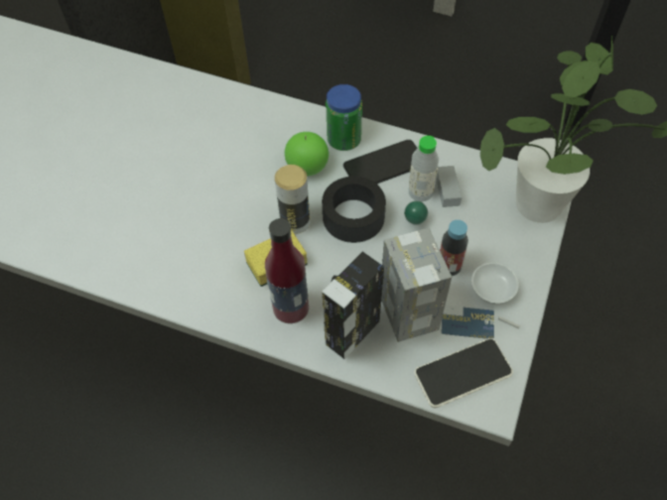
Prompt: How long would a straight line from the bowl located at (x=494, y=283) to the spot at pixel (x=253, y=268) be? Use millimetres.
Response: About 407 mm.

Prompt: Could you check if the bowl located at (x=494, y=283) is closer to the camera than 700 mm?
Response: no

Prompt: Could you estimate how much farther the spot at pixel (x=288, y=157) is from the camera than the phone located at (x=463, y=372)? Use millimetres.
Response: Approximately 188 mm.

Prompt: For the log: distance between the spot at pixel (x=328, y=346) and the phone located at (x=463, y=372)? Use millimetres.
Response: Somewhere around 217 mm.

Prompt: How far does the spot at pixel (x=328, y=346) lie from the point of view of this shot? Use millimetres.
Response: Approximately 1104 mm.

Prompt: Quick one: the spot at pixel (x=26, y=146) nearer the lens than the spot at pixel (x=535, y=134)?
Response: yes

